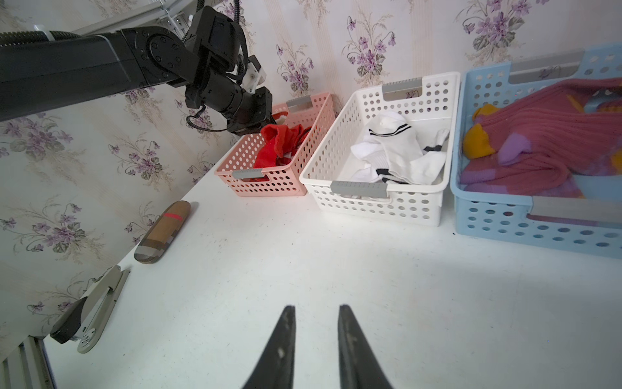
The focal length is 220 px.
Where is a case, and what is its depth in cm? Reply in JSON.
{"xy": [163, 232], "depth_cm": 50.1}
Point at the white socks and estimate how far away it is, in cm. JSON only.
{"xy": [397, 152], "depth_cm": 34.3}
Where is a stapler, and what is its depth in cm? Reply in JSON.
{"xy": [97, 302], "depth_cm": 41.9}
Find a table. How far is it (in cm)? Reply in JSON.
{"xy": [303, 263], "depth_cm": 34.3}
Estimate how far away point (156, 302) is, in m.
0.401
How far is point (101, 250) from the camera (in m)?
0.564
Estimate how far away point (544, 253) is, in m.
0.239
